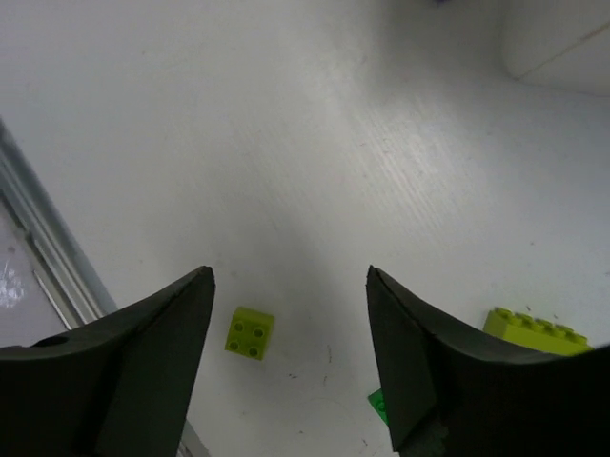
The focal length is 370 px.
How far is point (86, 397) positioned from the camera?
0.208 ft

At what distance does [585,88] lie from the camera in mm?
255

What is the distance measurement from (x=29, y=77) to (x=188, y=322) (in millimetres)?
305

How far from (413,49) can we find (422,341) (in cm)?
25.4

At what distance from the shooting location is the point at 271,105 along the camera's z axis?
0.286 m

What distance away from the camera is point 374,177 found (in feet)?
0.940

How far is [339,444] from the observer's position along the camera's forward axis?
31.9 centimetres

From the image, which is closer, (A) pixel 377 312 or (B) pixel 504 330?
(A) pixel 377 312

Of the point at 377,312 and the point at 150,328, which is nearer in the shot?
the point at 150,328

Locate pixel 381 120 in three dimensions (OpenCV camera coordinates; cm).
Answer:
(5.8, -8.6, 28.1)

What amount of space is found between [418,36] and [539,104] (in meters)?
0.101

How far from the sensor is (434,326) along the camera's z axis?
88 millimetres

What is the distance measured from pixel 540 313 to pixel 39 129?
1.416ft

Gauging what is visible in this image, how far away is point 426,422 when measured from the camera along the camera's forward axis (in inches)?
3.09

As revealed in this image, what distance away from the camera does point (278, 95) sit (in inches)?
11.21

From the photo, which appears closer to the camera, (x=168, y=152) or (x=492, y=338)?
(x=492, y=338)

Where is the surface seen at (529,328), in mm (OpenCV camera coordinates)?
(162, 68, 266)

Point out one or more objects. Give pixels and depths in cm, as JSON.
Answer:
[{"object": "longer yellow-green lego", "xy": [534, 331], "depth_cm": 26.1}]
